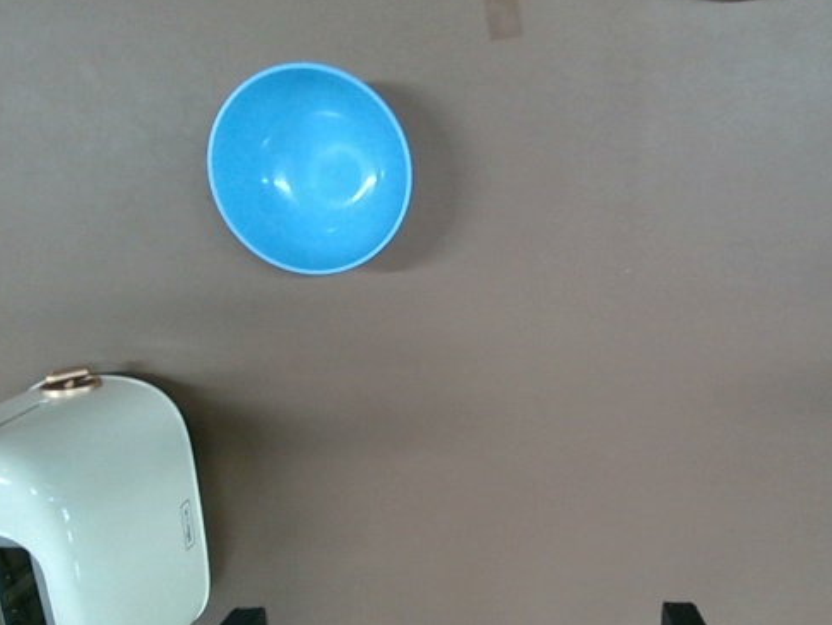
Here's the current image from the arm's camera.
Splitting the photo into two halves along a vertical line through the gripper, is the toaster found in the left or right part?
left

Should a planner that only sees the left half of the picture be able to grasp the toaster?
yes

